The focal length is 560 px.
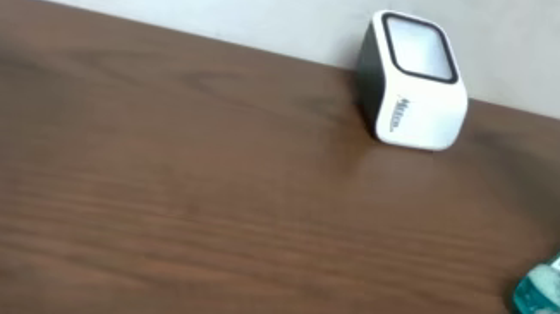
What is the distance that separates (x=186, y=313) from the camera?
29.7 centimetres

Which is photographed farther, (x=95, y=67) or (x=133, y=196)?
(x=95, y=67)

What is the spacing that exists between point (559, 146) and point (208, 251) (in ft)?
1.546

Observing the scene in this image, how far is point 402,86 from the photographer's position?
18.84 inches

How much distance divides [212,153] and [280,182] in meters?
0.054

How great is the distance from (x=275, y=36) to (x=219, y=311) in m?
0.353

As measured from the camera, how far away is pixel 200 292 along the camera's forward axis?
1.019 ft

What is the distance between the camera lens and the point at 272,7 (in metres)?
0.572

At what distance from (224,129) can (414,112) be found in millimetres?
166

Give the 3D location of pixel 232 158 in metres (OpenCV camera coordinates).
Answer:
(-0.033, 0.002, 0.423)

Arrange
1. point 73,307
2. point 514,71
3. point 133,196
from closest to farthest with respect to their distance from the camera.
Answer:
point 73,307 → point 133,196 → point 514,71

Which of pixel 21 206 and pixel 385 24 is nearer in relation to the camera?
pixel 21 206

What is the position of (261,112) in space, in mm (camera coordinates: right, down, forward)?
(-13, -38, 491)

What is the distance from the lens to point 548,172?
1.829 feet

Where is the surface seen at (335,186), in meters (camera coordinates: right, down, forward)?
(0.045, 0.023, 0.430)

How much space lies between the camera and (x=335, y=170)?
449 mm

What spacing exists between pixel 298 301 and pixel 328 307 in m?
0.019

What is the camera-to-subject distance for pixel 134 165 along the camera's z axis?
386 millimetres

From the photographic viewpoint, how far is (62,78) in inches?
17.72

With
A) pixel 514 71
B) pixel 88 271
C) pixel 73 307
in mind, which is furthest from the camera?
pixel 514 71

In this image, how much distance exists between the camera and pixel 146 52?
521 millimetres

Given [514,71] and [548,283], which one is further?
[514,71]

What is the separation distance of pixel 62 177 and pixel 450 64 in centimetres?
34.4
